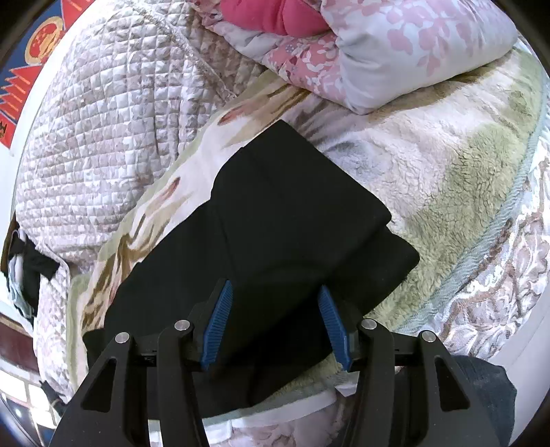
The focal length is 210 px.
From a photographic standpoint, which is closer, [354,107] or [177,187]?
[354,107]

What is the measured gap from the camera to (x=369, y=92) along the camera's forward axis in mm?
143

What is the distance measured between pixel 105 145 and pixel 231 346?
53.4 cm

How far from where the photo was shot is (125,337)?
0.06m

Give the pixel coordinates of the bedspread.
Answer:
[103, 120]

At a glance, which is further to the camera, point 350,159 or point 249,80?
point 249,80

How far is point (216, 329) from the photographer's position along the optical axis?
84 millimetres

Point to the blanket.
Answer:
[464,165]

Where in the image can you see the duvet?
(395, 44)

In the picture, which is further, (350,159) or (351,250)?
(350,159)

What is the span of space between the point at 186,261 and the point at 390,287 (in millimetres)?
177

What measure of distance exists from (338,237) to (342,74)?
17.0 cm

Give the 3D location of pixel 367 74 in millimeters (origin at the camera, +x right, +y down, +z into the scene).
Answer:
(76, -127, 126)

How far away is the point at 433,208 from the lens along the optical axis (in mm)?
108

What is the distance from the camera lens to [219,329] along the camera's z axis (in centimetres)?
8.7

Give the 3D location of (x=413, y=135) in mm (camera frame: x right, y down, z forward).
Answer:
(109, -74, 126)

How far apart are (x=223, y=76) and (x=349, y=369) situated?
51.7 centimetres

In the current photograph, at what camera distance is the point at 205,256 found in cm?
18.3

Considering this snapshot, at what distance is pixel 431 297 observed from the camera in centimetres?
9.6

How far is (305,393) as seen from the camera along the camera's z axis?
0.402 ft

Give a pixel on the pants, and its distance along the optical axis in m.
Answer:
[292, 213], 0.147 m
